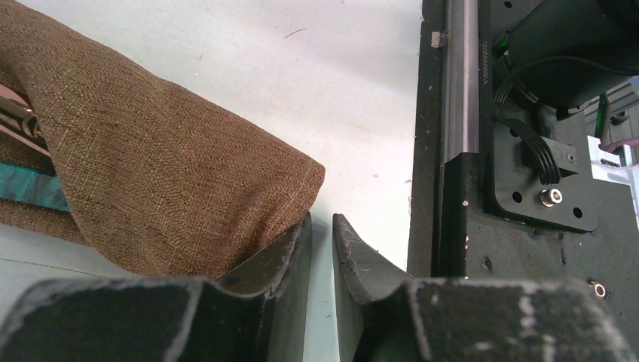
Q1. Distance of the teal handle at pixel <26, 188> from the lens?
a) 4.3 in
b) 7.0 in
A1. a

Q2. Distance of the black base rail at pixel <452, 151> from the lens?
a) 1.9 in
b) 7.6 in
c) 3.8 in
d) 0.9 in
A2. b

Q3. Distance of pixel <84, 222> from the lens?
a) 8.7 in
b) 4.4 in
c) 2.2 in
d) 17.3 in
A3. b

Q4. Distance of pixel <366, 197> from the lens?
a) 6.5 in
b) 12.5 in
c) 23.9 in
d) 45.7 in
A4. a

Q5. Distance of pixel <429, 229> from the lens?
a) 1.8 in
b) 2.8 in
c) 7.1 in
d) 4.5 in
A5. c

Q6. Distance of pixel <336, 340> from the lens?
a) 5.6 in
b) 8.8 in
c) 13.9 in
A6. a

